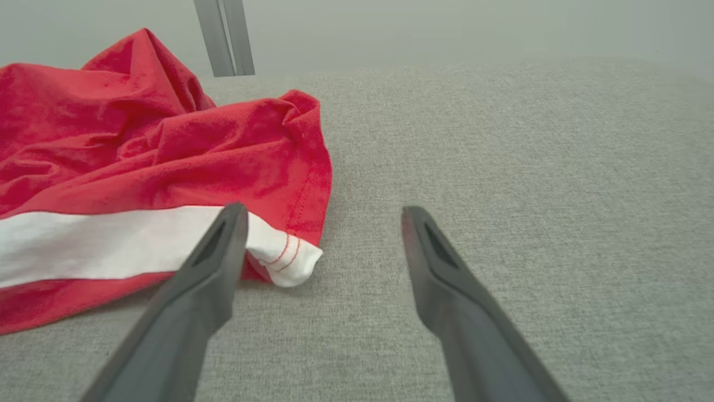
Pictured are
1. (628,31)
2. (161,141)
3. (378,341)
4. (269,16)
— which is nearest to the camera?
(378,341)

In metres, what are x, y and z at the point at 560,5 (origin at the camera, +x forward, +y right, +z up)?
(0.658, 0.334, 0.321)

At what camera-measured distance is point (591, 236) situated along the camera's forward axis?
211 millimetres

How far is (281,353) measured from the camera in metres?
0.161

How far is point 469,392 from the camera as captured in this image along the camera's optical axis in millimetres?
70

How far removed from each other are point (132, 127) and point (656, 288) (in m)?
0.284

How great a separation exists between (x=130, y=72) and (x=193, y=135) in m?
0.092

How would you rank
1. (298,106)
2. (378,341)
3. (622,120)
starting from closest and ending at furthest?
1. (378,341)
2. (298,106)
3. (622,120)

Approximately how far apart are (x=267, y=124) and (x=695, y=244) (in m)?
0.226

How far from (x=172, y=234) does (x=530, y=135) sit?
240 mm

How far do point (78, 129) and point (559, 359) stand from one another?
0.278 meters

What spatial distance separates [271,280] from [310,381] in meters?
0.047

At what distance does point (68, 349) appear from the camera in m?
0.157

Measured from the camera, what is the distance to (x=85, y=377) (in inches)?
5.90

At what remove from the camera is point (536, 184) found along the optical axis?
240mm

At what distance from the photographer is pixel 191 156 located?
0.634ft

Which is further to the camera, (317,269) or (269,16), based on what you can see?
(269,16)

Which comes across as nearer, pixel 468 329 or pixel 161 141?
pixel 468 329

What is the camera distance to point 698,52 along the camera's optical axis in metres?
0.736

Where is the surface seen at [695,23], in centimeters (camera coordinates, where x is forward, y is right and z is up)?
(69.9, 58.1, 30.6)

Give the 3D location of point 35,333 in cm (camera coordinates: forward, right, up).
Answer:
(16.1, -14.7, -6.1)

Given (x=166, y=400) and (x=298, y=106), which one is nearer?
(x=166, y=400)

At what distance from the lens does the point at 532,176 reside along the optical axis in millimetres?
246
